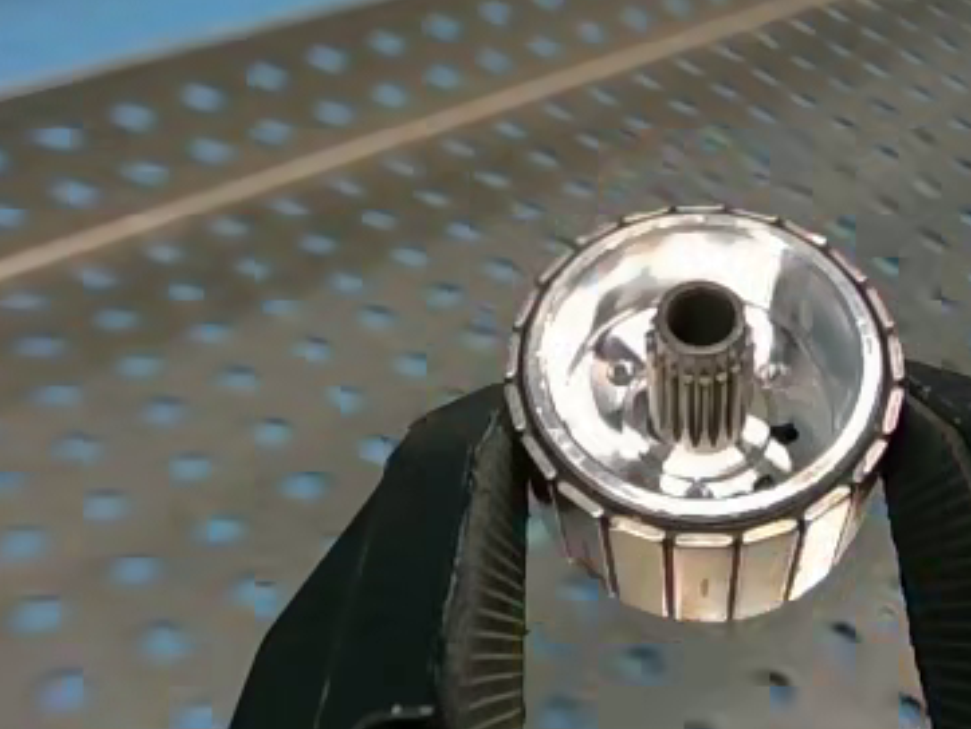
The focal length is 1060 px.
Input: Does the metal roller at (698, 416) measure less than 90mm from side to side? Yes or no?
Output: yes
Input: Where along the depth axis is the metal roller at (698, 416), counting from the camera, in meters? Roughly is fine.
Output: approx. 0.10m
